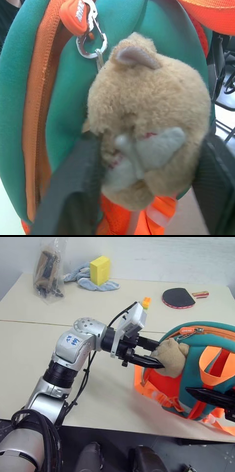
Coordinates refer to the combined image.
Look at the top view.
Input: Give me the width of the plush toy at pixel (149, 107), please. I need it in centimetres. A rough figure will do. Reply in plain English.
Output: A grasp on the plush toy at pixel (149, 107) requires a jaw opening of about 5 centimetres.
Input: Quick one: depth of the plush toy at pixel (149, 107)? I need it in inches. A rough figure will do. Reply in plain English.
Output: The range from the camera to the plush toy at pixel (149, 107) is 3 inches.
